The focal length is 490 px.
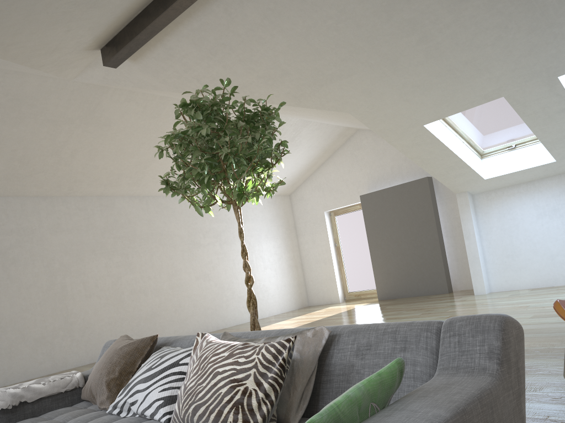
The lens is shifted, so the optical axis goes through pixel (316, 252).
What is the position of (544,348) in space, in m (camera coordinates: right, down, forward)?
(1.75, 0.74, 3.76)

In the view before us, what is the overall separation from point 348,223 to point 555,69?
6462 millimetres

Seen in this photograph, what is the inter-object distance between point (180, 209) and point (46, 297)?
2.98 meters

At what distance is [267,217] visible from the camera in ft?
37.4

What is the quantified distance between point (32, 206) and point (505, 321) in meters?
8.02

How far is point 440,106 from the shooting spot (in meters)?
5.91

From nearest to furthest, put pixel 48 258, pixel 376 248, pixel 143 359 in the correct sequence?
pixel 143 359
pixel 48 258
pixel 376 248

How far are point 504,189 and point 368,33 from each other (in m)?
4.03

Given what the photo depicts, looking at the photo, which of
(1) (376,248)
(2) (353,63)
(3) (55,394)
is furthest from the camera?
(1) (376,248)

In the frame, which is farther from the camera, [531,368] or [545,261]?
[545,261]

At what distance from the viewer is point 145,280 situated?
8.88 meters

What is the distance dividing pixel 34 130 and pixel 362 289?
712 cm

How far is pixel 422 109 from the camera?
601 cm

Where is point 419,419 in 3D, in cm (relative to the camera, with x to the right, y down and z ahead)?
(23, 38, 109)

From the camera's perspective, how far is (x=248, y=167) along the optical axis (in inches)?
107

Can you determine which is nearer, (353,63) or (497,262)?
(353,63)

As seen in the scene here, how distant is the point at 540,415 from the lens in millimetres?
2436

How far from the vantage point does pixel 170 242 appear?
30.7 ft

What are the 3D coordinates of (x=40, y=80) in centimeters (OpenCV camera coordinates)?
(-327, -204, 579)

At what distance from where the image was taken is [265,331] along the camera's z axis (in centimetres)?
210

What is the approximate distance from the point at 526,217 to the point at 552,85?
269 centimetres

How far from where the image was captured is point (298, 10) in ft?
15.3

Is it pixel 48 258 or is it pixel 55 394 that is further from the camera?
pixel 48 258
